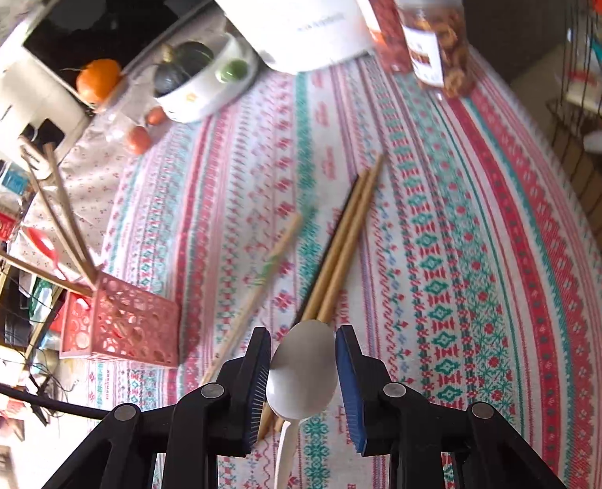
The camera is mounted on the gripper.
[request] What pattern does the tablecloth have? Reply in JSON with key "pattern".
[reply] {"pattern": "stripes with small geometric motifs"}
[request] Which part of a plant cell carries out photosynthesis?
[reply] The chloroplast
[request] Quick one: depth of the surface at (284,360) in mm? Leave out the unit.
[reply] 115
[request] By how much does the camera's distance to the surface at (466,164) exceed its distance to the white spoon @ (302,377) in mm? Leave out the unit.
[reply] 92
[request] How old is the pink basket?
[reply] I can't tell the basket's age from the photo.
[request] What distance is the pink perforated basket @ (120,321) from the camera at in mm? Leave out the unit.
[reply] 201
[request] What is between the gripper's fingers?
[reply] A spoon
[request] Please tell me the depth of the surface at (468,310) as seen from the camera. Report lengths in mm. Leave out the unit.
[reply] 164
